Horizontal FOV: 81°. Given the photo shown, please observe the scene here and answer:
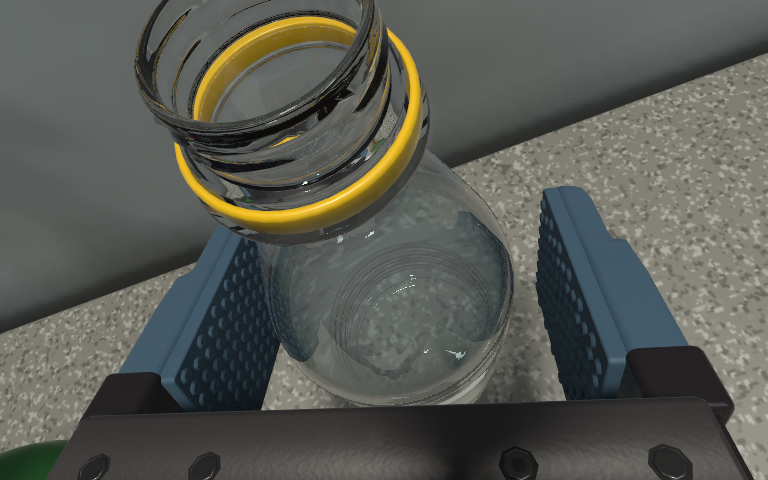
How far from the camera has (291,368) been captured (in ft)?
0.812

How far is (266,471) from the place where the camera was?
6.2 centimetres

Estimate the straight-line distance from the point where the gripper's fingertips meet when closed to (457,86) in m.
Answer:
0.135

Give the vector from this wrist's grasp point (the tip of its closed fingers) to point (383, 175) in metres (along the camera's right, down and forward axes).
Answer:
(-0.005, -0.012, -0.083)

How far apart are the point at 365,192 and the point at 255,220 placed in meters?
0.012

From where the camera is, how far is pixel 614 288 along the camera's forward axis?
8.4 centimetres

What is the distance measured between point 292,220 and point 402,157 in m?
0.014

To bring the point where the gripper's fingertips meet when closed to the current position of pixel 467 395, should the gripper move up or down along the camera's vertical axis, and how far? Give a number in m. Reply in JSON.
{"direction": "down", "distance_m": 0.041}

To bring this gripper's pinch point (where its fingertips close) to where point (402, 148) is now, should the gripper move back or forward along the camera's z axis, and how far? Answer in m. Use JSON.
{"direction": "back", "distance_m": 0.082}

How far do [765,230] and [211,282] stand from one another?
10.57 inches

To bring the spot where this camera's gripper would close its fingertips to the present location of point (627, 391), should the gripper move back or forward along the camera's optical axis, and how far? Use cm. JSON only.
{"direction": "back", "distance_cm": 5.7}

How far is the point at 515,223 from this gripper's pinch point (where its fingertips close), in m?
0.145

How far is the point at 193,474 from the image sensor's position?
2.48 inches

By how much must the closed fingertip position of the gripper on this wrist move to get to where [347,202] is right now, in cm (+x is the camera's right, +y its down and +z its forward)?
(-0.9, -0.9, -8.3)

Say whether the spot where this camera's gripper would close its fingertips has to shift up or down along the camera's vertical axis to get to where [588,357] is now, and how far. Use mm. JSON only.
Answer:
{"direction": "down", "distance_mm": 17}

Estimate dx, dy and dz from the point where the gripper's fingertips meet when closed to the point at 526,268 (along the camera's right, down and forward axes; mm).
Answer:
(73, 11, 114)

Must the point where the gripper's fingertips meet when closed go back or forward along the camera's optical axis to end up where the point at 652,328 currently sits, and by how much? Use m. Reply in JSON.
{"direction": "back", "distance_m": 0.055}

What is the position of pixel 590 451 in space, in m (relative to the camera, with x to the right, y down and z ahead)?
(0.026, 0.027, 0.057)

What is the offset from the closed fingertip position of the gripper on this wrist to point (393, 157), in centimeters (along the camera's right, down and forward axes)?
(-0.4, -1.3, -8.3)

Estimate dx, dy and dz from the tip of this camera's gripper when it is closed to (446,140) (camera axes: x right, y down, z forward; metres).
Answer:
(0.033, -0.065, 0.139)
